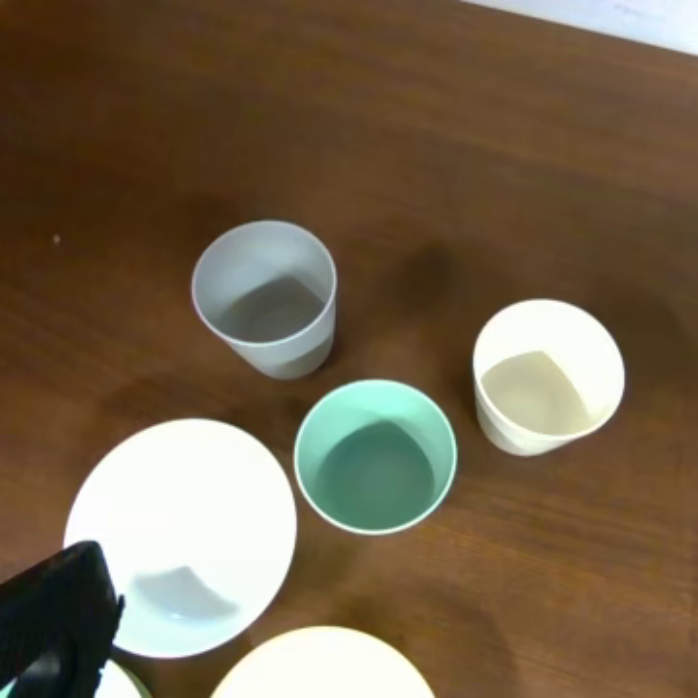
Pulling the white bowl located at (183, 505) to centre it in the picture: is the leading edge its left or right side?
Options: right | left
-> right
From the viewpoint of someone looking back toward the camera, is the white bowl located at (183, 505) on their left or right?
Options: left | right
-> right
